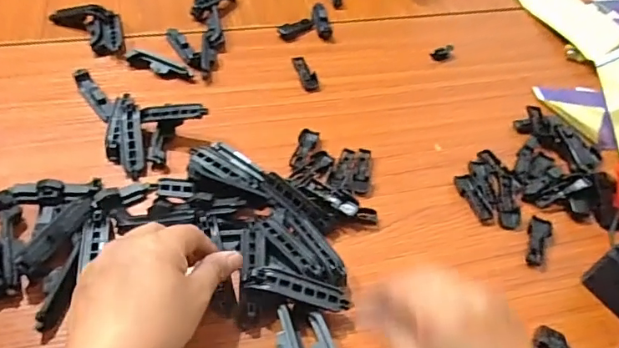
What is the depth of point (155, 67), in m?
0.504
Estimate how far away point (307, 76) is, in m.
0.524
